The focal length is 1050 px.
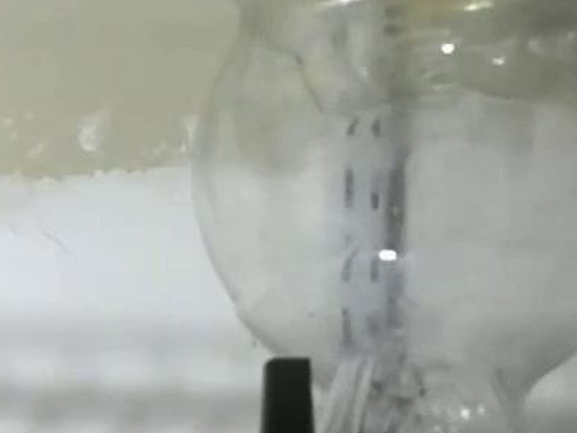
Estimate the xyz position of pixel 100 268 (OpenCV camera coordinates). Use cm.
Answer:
(-7.7, 2.2, 42.7)

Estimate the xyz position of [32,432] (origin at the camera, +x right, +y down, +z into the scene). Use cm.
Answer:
(-10.2, 8.6, 41.1)

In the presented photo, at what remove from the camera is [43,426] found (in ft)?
1.35

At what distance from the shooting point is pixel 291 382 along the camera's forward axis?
15.1cm

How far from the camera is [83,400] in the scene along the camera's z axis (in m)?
0.41

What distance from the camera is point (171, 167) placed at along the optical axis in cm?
43.8

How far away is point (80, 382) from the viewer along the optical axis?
0.42 metres

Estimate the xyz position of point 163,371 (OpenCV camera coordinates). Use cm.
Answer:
(-5.1, 6.3, 42.0)

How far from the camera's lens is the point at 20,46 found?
44.5 centimetres

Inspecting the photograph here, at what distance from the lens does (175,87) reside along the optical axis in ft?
1.46

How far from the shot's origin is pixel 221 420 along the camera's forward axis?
417 mm

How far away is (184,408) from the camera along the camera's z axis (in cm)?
41.7
